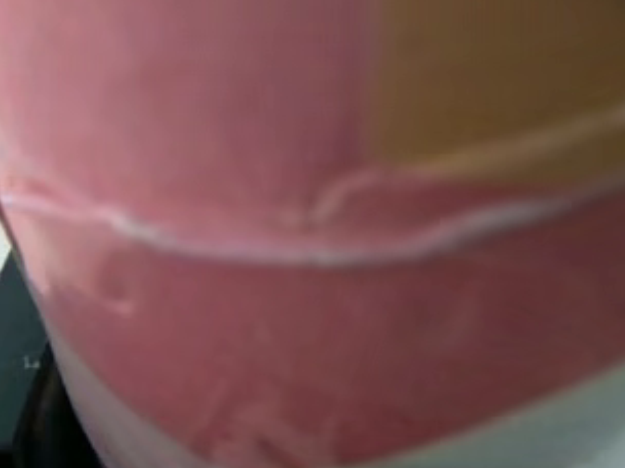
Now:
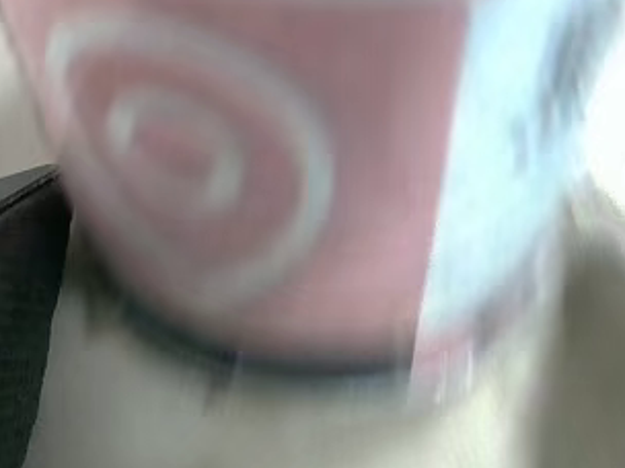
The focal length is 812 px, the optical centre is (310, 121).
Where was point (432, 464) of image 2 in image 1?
out of view
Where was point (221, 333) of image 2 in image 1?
out of view
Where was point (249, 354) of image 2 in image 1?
out of view
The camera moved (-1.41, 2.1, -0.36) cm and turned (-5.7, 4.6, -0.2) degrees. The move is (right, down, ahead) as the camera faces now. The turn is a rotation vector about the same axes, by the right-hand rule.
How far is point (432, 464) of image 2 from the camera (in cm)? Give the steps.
Match in image 1: out of view, so can't triangulate
Depth by eye ≈ 8.2 cm
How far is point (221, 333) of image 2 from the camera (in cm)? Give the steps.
Match in image 1: out of view, so can't triangulate
Depth by eye ≈ 8.5 cm
